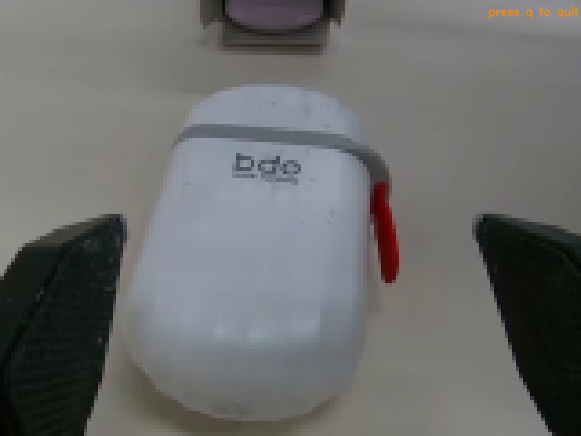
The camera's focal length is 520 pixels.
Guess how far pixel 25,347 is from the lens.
Maybe 6.0 cm.
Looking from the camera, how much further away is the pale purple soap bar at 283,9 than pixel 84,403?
My estimate is 17.3 cm.
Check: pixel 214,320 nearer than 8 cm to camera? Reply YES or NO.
NO
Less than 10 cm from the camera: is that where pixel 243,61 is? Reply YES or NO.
NO
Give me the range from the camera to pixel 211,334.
Roughly 11.5 cm.
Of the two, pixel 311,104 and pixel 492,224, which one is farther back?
I'd go with pixel 311,104.
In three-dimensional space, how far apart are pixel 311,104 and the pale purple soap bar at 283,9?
The distance is about 10.4 cm.
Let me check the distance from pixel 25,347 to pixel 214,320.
Approximately 5.8 cm.
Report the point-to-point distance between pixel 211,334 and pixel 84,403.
I'd say 4.1 cm.
